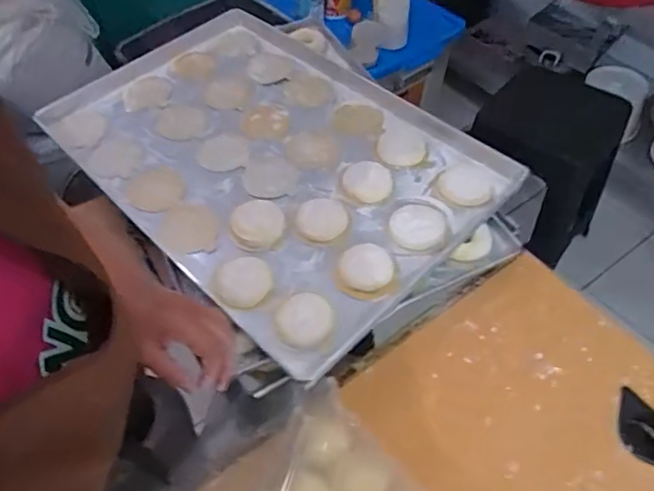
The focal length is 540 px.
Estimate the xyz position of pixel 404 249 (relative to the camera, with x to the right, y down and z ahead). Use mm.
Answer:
(93, 4, 658)

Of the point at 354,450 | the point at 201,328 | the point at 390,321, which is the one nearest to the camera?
the point at 201,328

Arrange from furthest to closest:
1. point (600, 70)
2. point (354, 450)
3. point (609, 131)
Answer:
point (600, 70) → point (609, 131) → point (354, 450)

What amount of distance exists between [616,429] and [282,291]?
0.375m

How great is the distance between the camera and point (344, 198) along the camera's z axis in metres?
0.707

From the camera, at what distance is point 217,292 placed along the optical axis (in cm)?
61.3

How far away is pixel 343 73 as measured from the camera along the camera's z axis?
847 millimetres

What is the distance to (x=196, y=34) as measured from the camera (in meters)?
0.927

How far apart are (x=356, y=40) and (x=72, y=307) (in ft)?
4.924

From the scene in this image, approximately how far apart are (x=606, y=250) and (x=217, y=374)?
1604 mm

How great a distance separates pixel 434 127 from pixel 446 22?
95.7 centimetres

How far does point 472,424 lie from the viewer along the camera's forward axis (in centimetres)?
57.9

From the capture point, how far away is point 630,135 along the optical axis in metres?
1.658

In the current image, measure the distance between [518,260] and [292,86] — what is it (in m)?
0.428

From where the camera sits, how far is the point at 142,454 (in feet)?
1.488

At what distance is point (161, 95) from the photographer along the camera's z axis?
2.828 feet

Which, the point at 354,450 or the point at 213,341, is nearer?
the point at 213,341

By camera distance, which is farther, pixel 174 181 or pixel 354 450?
pixel 174 181

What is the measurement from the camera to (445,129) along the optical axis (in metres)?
0.757

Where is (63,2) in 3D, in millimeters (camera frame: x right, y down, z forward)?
(-645, -593, 1263)

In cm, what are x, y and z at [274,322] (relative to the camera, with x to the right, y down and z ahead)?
(-5.9, 8.5, 59.6)

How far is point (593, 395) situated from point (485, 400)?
113 mm

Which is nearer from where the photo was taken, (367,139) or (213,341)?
(213,341)
